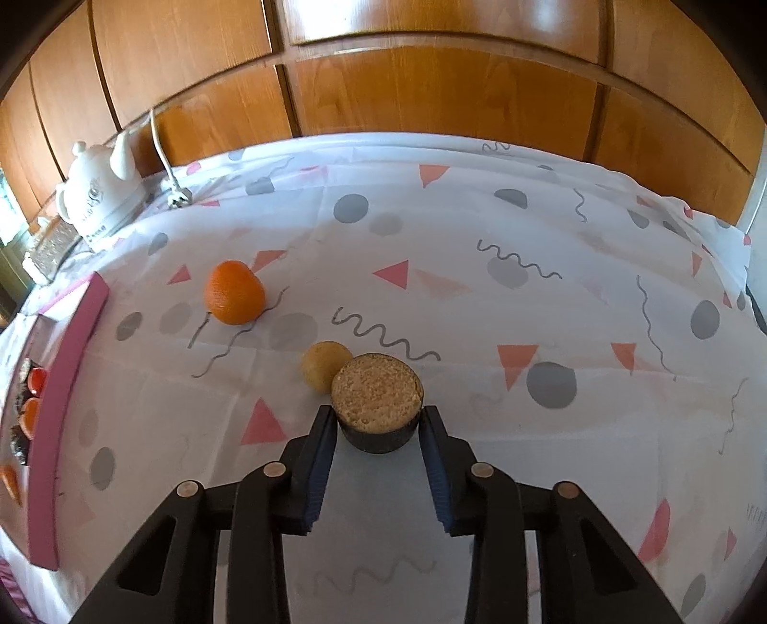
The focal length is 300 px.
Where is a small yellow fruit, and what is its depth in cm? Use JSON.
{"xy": [323, 358], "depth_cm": 13.3}
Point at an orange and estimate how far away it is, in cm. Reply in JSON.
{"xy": [235, 295], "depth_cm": 15.4}
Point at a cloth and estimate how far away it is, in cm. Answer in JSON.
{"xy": [571, 315], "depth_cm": 15.9}
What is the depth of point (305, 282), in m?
0.193
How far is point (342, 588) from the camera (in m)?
0.087
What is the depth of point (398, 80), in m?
0.241
